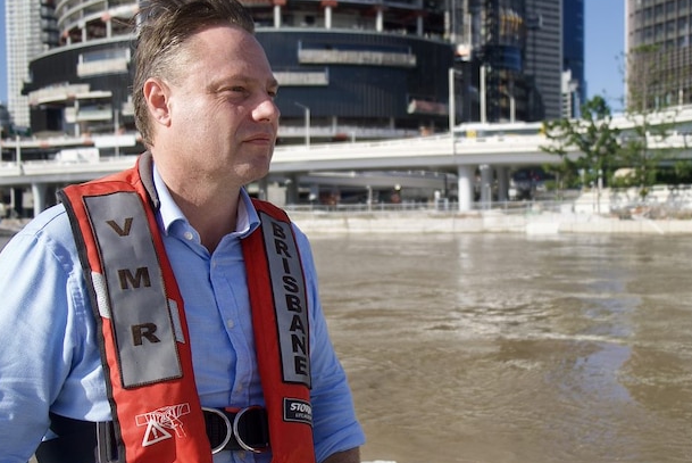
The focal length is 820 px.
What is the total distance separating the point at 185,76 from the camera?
6.75 ft

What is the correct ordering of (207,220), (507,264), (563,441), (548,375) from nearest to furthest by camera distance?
(207,220) → (563,441) → (548,375) → (507,264)

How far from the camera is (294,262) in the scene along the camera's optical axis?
2267 mm

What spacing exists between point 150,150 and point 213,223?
25 cm

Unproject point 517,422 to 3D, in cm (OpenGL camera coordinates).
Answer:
(151, -169, -712)

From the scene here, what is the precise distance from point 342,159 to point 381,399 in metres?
57.6

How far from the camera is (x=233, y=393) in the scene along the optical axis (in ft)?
6.68

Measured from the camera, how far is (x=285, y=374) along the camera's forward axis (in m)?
2.07

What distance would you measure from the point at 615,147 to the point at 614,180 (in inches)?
110

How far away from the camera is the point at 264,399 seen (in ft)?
6.83

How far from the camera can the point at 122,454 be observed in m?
1.80

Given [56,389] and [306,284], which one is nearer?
[56,389]

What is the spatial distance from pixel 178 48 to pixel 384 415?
5950mm

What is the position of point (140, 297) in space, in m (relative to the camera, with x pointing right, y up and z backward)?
(-0.46, -0.15, -1.87)

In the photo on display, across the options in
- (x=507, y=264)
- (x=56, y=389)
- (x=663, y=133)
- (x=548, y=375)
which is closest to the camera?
(x=56, y=389)

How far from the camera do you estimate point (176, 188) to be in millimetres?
2113

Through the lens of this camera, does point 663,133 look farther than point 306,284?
Yes

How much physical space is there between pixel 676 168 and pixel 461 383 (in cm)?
5356

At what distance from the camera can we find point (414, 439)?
6690 millimetres

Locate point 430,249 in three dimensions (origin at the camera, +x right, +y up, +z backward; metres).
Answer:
(3.81, -0.82, -36.97)

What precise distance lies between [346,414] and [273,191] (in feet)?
247

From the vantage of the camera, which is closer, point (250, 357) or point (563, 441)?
point (250, 357)

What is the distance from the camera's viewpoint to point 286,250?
7.43 feet
